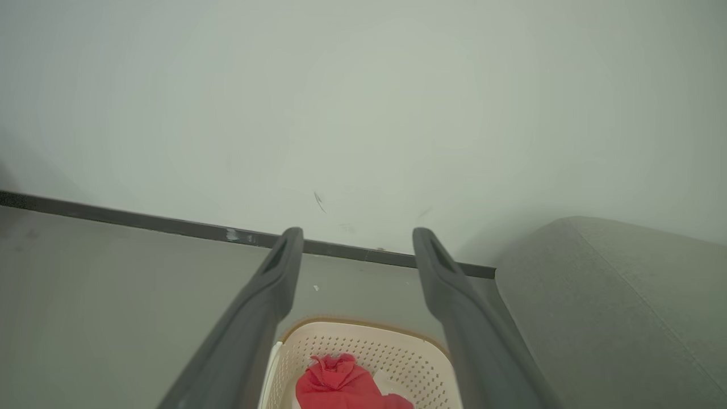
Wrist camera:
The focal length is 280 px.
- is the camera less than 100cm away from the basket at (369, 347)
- Yes
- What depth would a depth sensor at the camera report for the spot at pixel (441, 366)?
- About 43.9cm
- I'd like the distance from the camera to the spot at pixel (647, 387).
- About 33.8cm
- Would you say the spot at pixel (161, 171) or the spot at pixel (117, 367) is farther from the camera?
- The spot at pixel (161, 171)
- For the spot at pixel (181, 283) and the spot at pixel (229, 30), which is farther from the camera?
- The spot at pixel (181, 283)
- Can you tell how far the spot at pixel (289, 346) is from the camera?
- About 40.9cm
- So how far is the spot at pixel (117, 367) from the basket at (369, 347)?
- About 41.5cm
